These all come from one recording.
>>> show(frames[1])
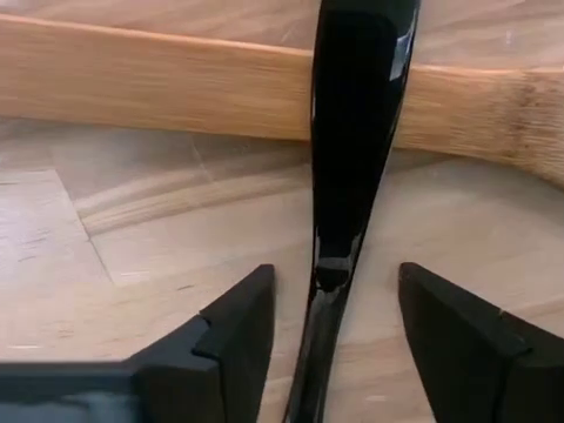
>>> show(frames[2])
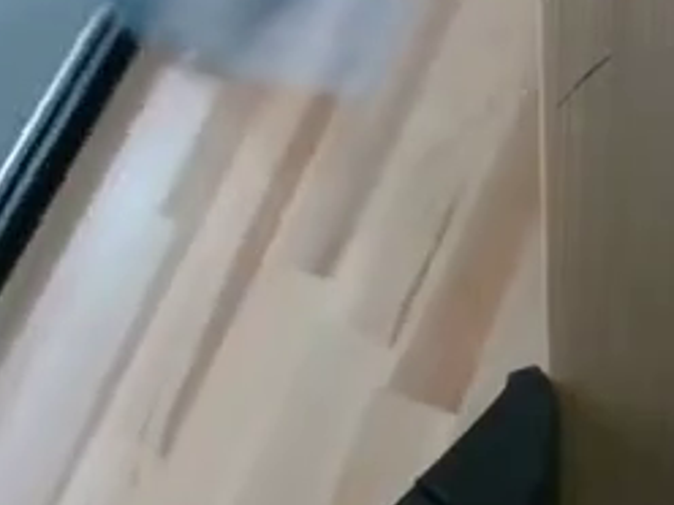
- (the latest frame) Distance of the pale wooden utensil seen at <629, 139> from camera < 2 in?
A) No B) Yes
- A
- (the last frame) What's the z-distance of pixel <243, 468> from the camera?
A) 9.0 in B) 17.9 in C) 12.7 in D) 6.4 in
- B
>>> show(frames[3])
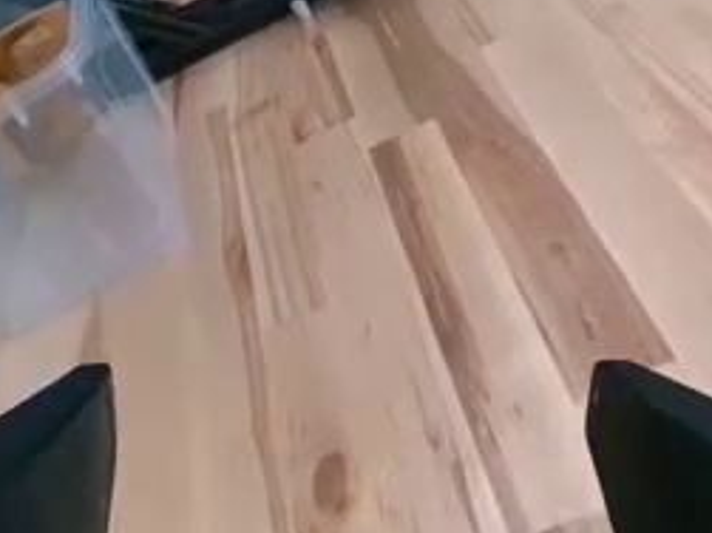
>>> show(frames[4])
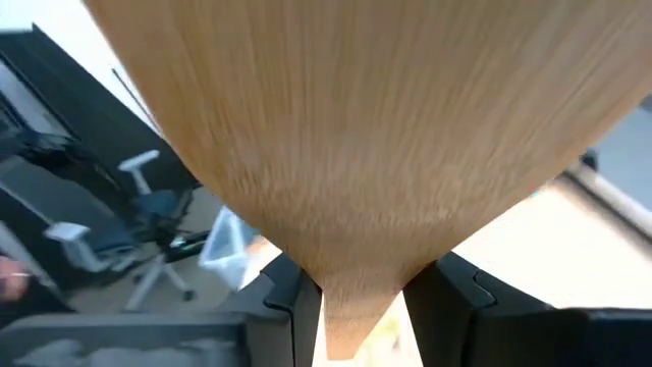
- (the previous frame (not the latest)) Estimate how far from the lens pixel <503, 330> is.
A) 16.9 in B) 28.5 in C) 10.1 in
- A
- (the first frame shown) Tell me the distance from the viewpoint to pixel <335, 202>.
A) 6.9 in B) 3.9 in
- B
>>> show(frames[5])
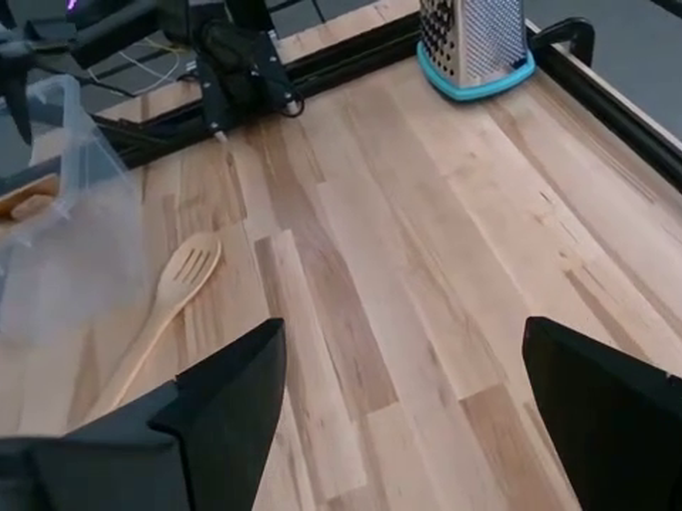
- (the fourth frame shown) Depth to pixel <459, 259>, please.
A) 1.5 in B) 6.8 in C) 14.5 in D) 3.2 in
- D
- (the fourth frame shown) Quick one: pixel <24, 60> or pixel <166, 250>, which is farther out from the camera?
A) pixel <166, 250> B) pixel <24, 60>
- B
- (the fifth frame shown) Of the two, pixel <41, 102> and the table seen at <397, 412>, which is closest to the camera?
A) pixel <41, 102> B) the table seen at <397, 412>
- B
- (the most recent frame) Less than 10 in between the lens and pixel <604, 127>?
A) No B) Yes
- A
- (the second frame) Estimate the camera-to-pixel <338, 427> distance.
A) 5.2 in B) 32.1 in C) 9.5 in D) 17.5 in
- D
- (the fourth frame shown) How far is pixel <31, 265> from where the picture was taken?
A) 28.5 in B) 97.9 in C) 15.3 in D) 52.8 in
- B
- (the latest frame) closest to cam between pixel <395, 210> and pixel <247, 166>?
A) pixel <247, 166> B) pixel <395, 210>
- B
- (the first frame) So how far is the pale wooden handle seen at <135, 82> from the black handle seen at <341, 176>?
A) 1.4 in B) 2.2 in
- B
